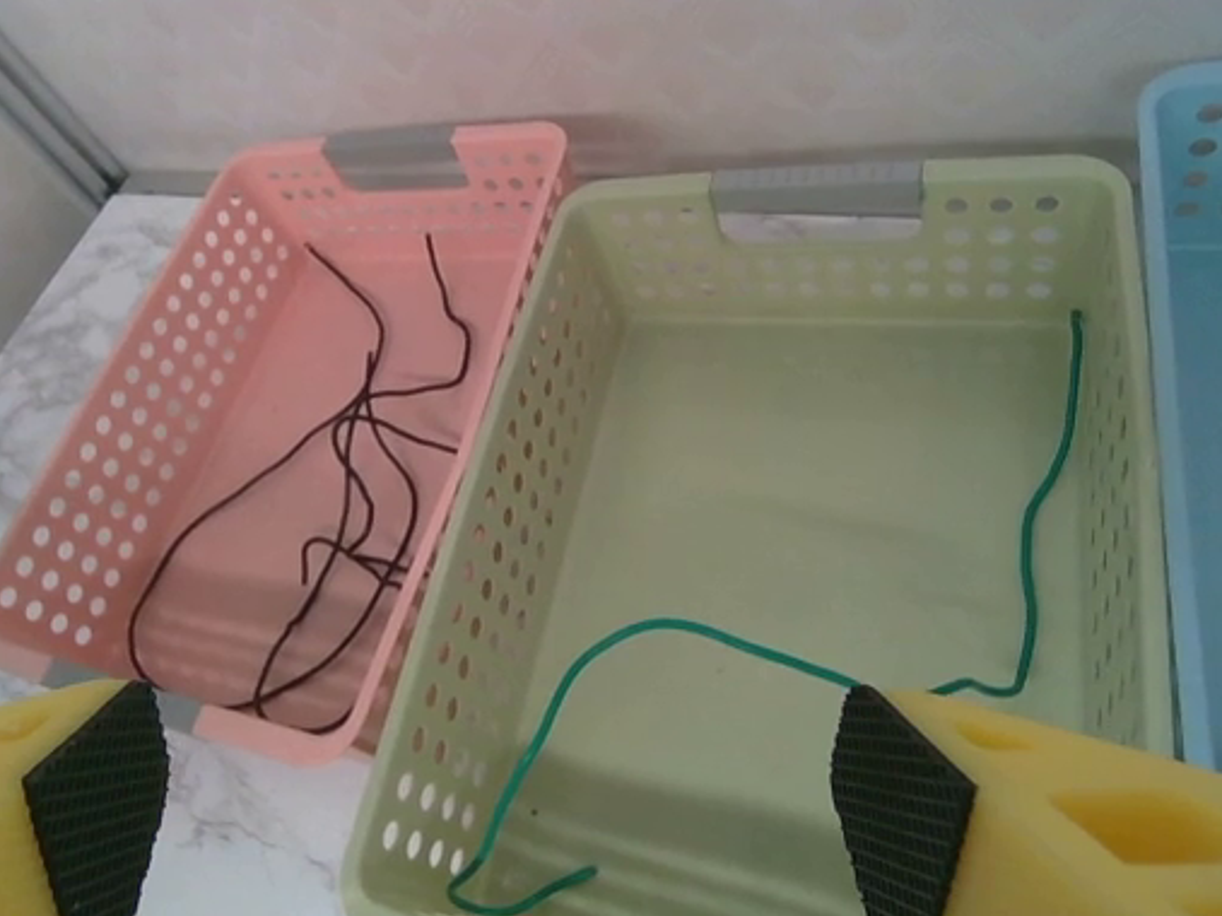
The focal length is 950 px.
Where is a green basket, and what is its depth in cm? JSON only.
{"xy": [820, 191], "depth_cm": 36.6}
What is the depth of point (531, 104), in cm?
52.2
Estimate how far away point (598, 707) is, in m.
0.364
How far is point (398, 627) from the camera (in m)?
0.325
